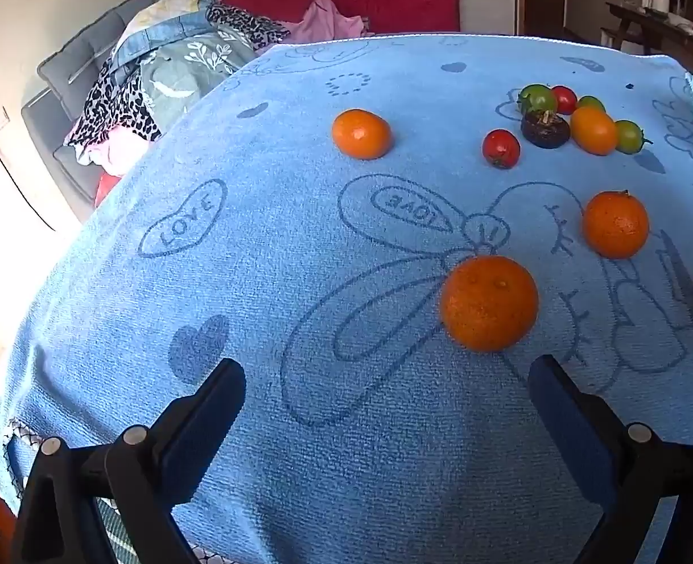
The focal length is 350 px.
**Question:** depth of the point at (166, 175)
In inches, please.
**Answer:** 10.9 in

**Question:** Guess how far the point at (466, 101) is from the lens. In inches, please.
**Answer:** 11.0 in

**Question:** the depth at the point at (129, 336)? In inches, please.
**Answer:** 6.6 in

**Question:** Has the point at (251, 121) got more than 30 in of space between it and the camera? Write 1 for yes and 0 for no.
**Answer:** 0

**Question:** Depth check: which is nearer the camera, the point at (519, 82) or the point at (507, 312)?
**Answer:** the point at (507, 312)

